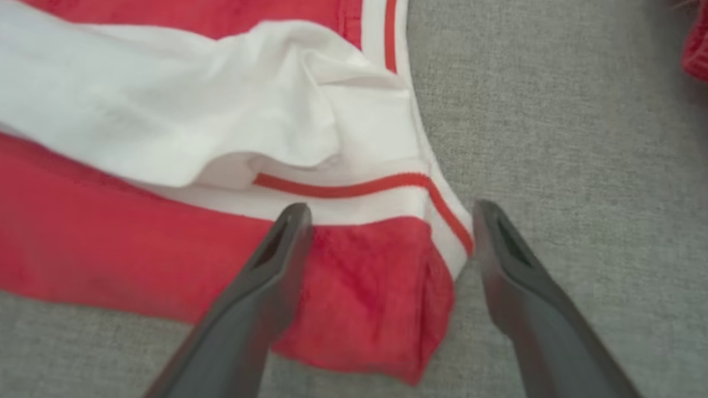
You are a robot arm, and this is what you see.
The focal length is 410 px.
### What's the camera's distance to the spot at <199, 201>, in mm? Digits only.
112

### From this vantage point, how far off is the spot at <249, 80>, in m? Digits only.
0.102

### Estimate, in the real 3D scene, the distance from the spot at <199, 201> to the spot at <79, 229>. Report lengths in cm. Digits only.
3.2

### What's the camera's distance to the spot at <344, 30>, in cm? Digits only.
13.7

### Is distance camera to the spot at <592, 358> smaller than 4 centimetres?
No

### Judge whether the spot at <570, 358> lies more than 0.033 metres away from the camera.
Yes

